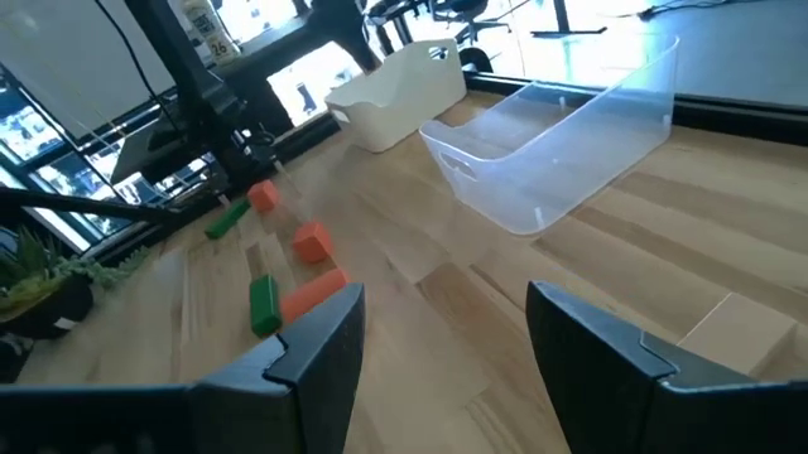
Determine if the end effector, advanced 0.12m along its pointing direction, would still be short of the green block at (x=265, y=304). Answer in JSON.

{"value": true}

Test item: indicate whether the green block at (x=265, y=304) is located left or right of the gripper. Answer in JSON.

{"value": "left"}

